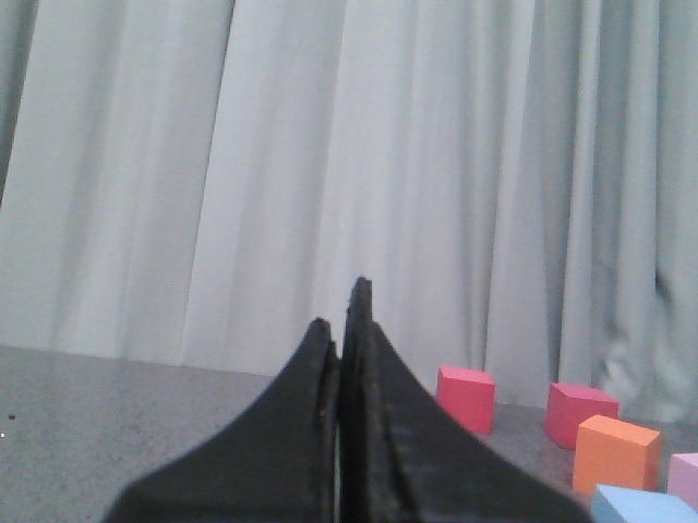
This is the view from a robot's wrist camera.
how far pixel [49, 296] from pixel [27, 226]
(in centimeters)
10.7 cm
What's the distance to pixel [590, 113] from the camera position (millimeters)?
765 mm
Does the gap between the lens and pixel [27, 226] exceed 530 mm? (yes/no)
Yes
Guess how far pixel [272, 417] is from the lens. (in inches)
2.8 in
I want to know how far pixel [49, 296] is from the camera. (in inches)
30.5 in
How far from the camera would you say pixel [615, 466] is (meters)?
0.490 m
